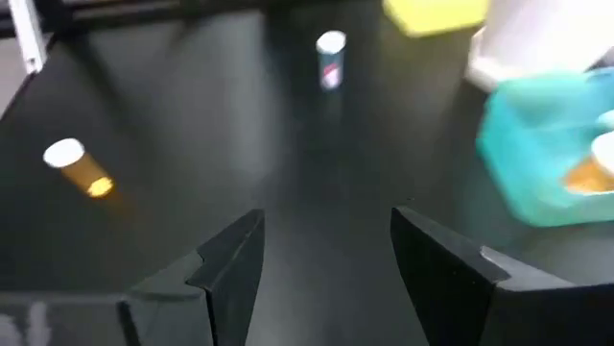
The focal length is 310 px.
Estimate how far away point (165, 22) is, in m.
0.499
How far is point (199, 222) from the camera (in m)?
0.287
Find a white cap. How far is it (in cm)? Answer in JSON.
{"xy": [62, 154], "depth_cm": 26.3}
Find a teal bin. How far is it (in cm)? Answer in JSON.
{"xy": [542, 126], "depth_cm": 32.4}
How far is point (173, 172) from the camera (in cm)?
32.3
